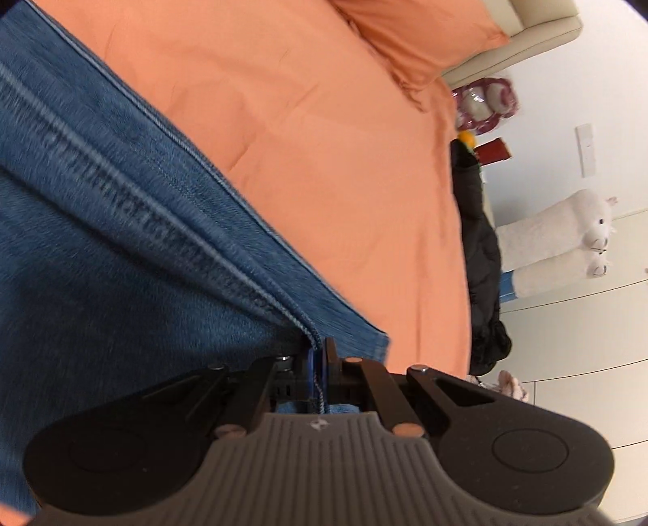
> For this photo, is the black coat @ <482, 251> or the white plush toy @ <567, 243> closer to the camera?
black coat
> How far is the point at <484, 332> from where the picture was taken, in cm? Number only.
79
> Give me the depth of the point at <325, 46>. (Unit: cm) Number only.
33
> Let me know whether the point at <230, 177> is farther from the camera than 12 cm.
yes
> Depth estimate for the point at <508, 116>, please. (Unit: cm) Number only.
84
